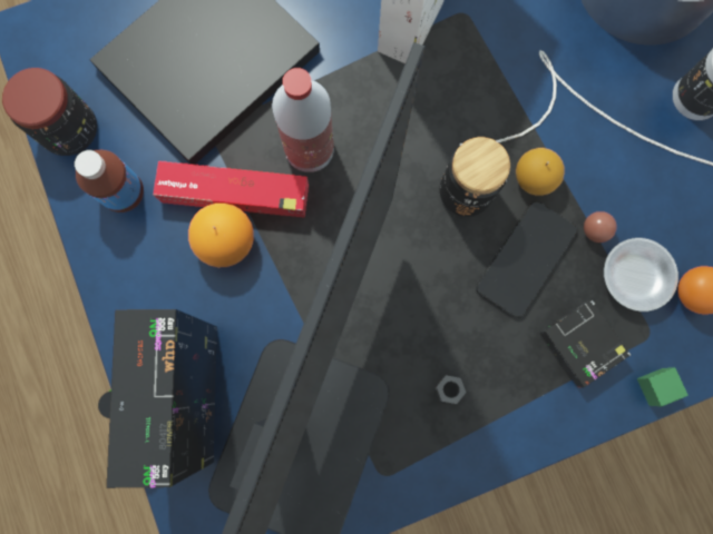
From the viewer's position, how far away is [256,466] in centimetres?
39.6

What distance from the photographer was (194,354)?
0.749 meters

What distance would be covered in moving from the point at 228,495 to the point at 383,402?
0.219 metres

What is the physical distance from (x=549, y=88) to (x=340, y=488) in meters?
0.596

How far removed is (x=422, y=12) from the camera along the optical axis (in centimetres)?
80.9

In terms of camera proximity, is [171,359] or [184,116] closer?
[171,359]

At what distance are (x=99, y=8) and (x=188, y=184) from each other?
303mm

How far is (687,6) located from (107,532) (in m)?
1.553

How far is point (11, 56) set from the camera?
93.7cm

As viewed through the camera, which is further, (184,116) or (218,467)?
(184,116)

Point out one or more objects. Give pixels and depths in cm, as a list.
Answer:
- bottle (108, 180): 81.2 cm
- box (231, 188): 86.7 cm

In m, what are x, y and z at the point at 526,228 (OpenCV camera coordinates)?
(0.221, -0.050, 0.891)

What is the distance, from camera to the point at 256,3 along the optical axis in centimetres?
92.4

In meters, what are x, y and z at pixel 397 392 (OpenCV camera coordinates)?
(0.051, 0.158, 0.863)

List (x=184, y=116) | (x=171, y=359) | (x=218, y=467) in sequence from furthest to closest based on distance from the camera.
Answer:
(x=184, y=116), (x=218, y=467), (x=171, y=359)

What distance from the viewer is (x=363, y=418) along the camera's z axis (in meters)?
0.848

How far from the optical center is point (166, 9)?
92.2 centimetres

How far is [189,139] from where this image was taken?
891 millimetres
